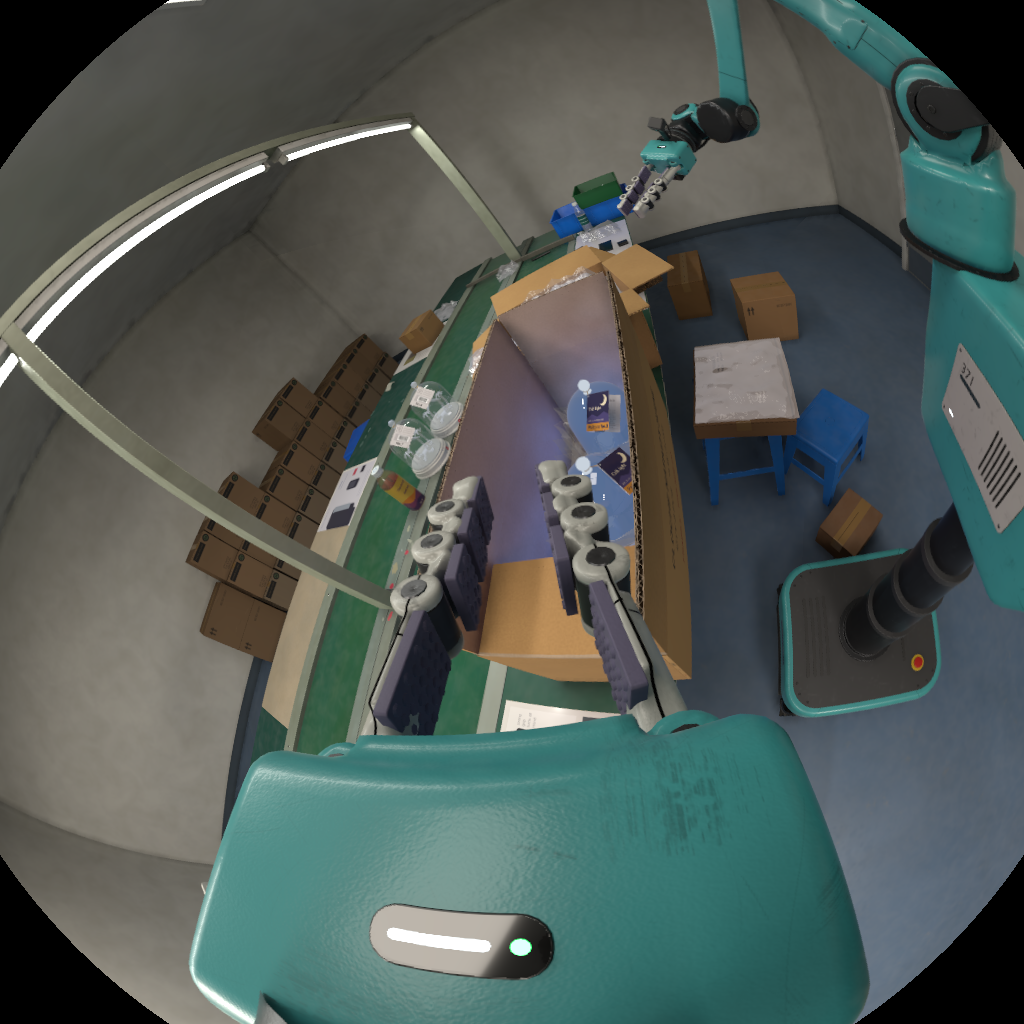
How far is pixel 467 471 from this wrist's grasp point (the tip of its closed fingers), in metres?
0.39

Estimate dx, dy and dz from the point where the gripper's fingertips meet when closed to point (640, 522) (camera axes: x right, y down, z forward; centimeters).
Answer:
(10.9, 0.9, 15.6)

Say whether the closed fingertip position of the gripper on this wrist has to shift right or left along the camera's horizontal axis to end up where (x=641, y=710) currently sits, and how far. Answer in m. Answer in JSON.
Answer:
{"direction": "right", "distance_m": 0.023}

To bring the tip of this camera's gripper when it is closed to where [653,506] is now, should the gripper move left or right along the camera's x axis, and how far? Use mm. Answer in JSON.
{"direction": "right", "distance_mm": 152}

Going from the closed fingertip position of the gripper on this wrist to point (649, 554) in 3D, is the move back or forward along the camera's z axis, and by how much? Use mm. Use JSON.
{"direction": "forward", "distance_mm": 163}

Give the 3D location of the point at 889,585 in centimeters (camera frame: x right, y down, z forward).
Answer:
(76.9, 15.0, 46.5)

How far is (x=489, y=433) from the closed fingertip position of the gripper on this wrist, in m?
0.47

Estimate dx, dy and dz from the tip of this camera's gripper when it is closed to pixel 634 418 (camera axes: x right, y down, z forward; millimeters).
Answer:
(129, -99, 221)

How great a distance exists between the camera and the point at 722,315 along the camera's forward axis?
1908 mm

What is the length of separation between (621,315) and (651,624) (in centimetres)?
47.4

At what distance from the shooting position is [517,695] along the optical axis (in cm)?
68.9

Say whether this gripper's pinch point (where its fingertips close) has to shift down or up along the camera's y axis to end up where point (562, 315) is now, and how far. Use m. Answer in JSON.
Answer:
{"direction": "up", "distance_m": 0.396}

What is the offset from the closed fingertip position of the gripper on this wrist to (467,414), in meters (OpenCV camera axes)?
(-0.069, -0.150, 0.407)

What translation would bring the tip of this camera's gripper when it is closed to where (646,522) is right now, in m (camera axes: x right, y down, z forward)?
(0.121, 0.010, 0.173)

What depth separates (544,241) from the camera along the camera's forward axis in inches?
85.02

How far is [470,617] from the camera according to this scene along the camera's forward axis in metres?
0.11

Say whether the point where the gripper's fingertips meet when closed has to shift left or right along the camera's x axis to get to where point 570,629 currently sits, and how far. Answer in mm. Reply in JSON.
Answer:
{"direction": "right", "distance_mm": 69}

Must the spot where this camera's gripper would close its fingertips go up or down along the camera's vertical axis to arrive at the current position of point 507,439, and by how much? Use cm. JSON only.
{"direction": "up", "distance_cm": 12.7}

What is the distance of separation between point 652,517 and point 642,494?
48mm
